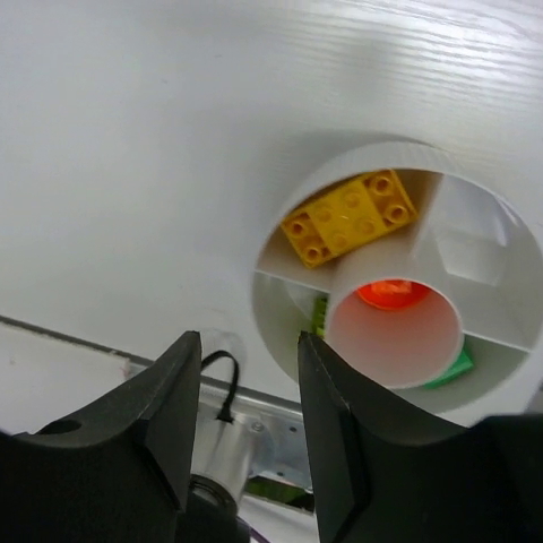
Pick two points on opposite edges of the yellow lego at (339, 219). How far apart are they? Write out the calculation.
Real size ≈ 6.4 cm
Opposite edges: (289, 242), (404, 190)
Size in the image = √((404 - 289)² + (242 - 190)²) = 126 px
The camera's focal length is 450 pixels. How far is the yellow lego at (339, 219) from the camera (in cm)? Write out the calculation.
Depth = focal length × real size / size in the image = 450 × 6.4 / 126 = 22.9 cm
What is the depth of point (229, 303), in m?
0.36
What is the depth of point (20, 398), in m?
0.46
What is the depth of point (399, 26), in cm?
25.2
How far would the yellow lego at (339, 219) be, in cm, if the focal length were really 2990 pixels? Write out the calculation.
Depth = focal length × real size / size in the image = 2990 × 6.4 / 126 = 151.9 cm
